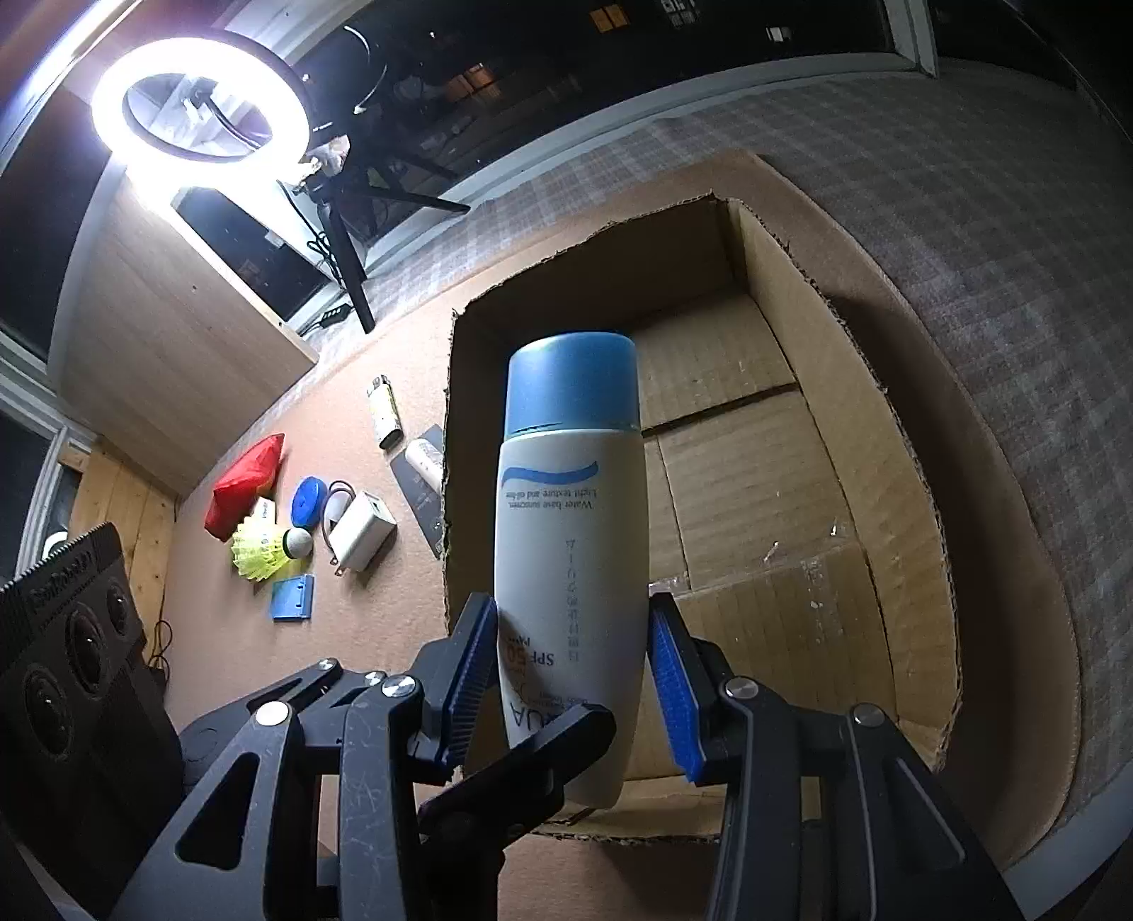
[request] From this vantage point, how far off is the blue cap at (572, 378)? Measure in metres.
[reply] 0.114 m.
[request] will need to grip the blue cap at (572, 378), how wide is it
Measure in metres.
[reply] 0.038 m.
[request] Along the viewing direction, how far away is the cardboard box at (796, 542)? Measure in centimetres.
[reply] 16.6 cm.
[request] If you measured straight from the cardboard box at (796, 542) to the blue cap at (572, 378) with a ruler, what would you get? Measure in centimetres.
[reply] 12.1 cm.
